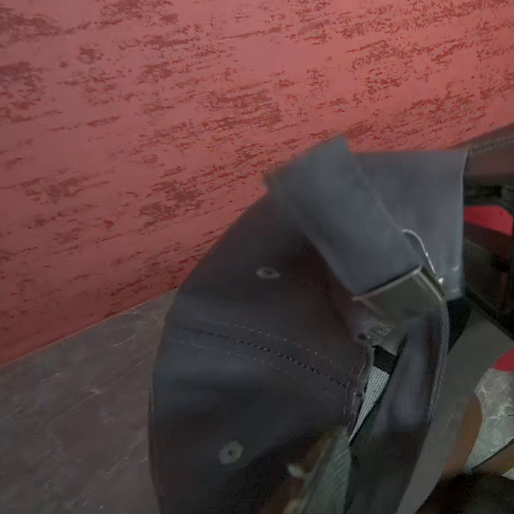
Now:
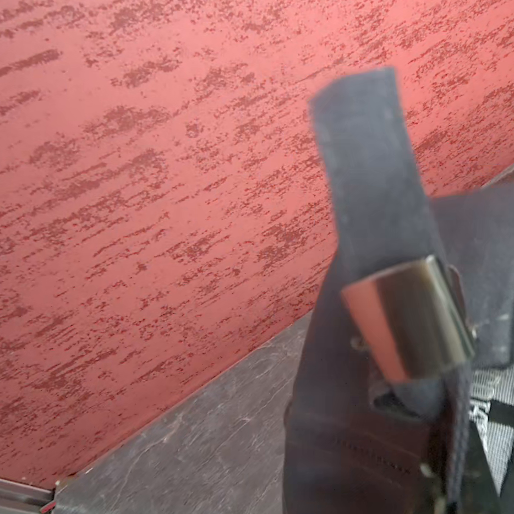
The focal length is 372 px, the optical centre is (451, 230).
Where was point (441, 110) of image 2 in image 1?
[369, 105]
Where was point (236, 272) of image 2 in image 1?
[109, 224]
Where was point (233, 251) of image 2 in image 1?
[109, 200]
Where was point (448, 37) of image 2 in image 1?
[389, 39]
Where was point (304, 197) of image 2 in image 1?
[208, 158]
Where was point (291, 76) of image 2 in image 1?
[220, 30]
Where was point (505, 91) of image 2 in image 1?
[432, 103]
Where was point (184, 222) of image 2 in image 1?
[52, 155]
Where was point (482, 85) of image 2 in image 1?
[412, 92]
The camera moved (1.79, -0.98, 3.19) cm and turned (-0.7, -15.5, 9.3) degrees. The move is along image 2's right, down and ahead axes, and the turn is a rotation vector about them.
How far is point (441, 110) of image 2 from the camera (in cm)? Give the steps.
Same point in image 1: (369, 105)
Lens distortion: small, but non-square pixels can throw off triangulation
Depth by eye ≈ 54.0 cm
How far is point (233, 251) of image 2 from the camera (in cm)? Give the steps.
Same point in image 1: (109, 200)
Lens distortion: small
Corrected for the turn = (109, 200) rotated by (0.7, 15.5, -9.3) degrees = (260, 240)
Shift in x = 260 - 233 = 27 px
Pixels from centre = 260 - 451 = -191 px
Depth = (focal length × move right - pixels from centre × move ahead) / shift = (372 × 1.79 - (-191) × 3.19) / 27 = (665.88 - (-609.29)) / 27 = 1275.17 / 27 = 47.2 cm
